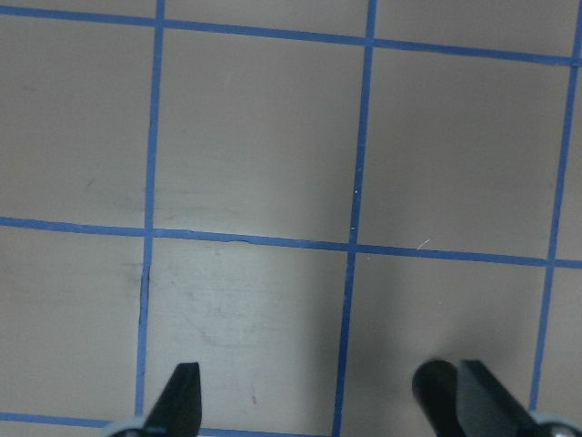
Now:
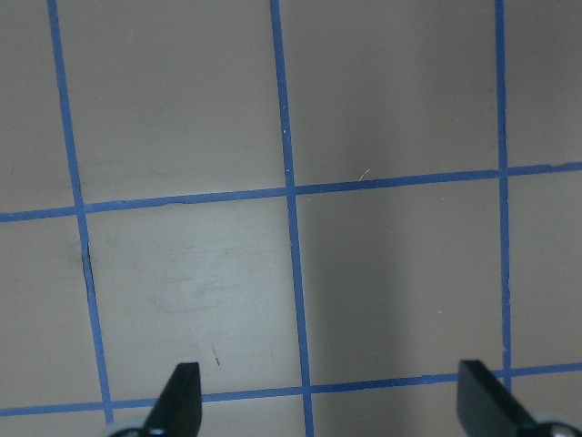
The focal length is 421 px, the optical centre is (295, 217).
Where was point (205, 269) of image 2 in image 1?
[259, 308]
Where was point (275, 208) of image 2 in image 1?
[334, 262]
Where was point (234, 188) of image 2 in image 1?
[299, 237]
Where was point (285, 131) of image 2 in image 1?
[357, 191]
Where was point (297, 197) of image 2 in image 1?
[357, 254]
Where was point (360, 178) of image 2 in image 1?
[419, 246]
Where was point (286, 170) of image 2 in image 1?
[352, 228]
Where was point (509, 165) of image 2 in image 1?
[557, 256]
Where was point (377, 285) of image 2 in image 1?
[419, 349]
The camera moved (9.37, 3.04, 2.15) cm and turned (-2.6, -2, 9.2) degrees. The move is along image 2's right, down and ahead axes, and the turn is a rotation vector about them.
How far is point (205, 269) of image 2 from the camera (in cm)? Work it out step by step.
In image 1: (259, 308)
Lens distortion: small
Corrected for the turn = (259, 308) rotated by (2.6, 2, -9.2) degrees = (287, 291)
Parallax in x = 287 - 205 = 82 px
Pixels from centre = 287 - 295 = -8 px
Depth = (focal length × move right - pixels from centre × move ahead) / parallax = (421 × 9.37 - (-8) × 2.15) / 82 = (3944.77 - (-17.2)) / 82 = 3961.97 / 82 = 48.3 cm
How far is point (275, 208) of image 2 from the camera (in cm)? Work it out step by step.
In image 1: (334, 262)
Lens distortion: small
Corrected for the turn = (334, 262) rotated by (2.6, 2, -9.2) degrees = (354, 235)
Parallax in x = 354 - 275 = 79 px
Pixels from centre = 354 - 295 = 59 px
Depth = (focal length × move right - pixels from centre × move ahead) / parallax = (421 × 9.37 - 59 × 2.15) / 79 = (3944.77 - 126.85) / 79 = 3817.92 / 79 = 48.3 cm
